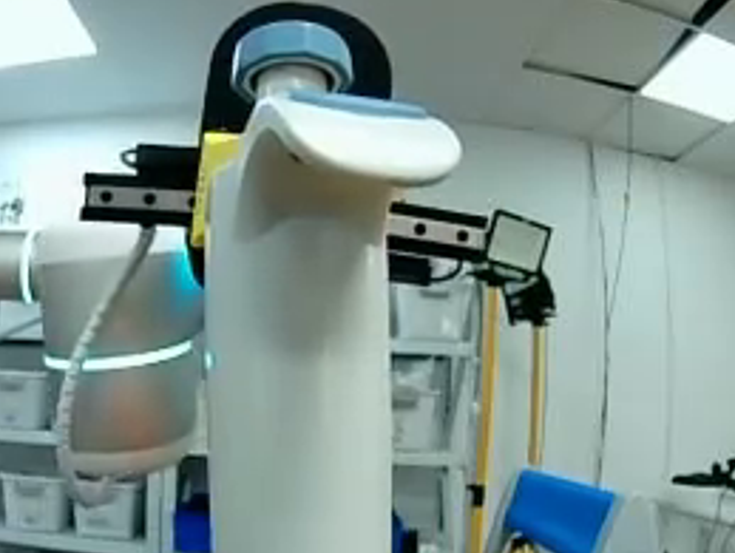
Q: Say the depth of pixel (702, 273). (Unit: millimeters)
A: It's 3084 millimeters away.
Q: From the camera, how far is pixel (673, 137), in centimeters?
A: The camera is 298.1 centimeters from pixel (673, 137).
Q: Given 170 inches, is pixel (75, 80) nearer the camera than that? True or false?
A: True
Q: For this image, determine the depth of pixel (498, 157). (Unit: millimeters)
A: Estimated at 3083 millimeters.
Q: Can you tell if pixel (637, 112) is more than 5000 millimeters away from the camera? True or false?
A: False
